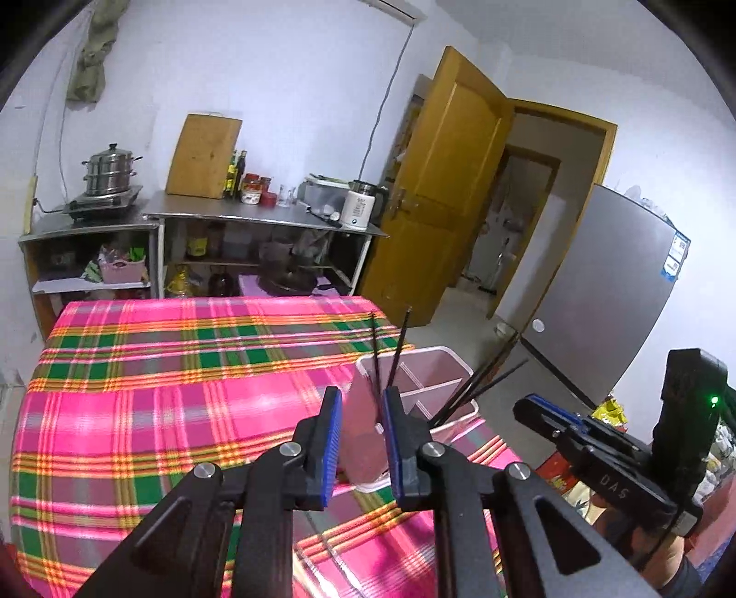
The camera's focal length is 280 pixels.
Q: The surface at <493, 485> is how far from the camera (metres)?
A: 0.07
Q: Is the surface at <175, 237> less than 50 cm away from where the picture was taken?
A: no
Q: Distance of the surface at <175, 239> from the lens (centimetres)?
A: 114
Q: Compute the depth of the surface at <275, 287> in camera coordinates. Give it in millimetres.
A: 1374
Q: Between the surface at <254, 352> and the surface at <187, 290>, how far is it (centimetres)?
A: 118
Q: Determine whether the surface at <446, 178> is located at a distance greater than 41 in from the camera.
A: yes
